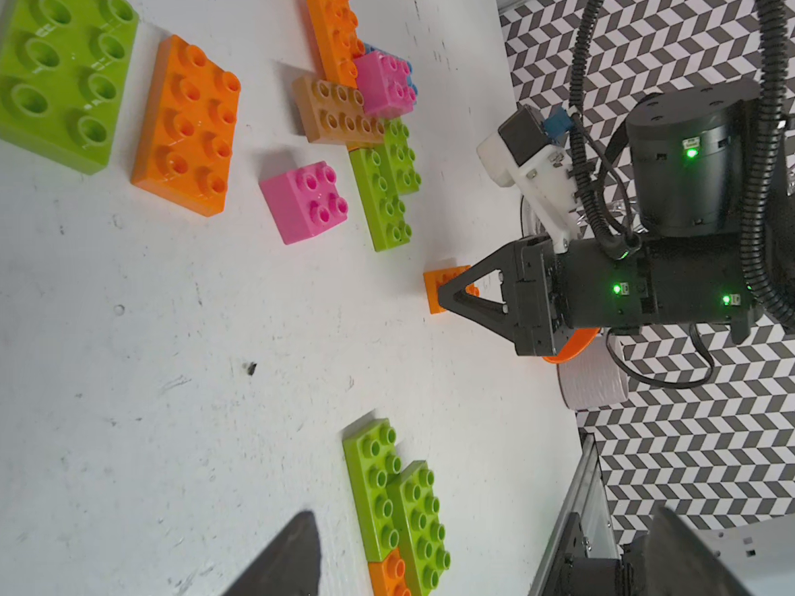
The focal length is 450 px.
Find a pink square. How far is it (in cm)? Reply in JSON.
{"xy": [304, 201], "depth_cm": 22.7}
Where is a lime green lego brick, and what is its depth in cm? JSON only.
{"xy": [48, 102], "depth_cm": 14.0}
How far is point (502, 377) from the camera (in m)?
0.47
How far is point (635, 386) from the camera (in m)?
0.77
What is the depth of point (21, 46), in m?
0.14
